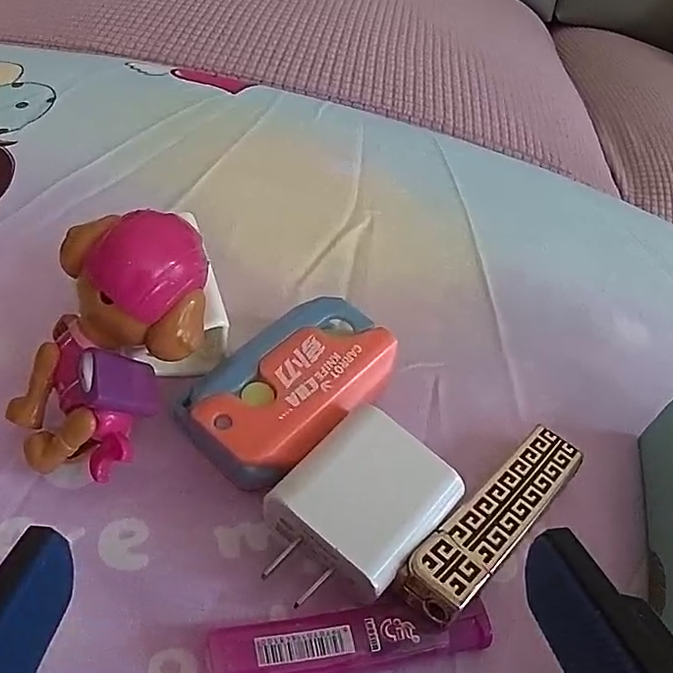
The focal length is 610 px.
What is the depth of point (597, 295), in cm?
25.9
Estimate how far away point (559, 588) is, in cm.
9.6
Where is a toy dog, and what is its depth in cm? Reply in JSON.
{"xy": [137, 267], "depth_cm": 15.2}
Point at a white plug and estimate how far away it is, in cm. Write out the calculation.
Location: (371, 489)
Endpoints: (293, 469), (402, 560)
Size in pixels = √((402 - 293)² + (560 - 469)²) = 142 px
Physical size ≈ 3.9 cm
Depth = focal length · physical size / size in pixels = 610 · 3.9 / 142 = 16.8 cm
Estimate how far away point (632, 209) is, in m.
0.324
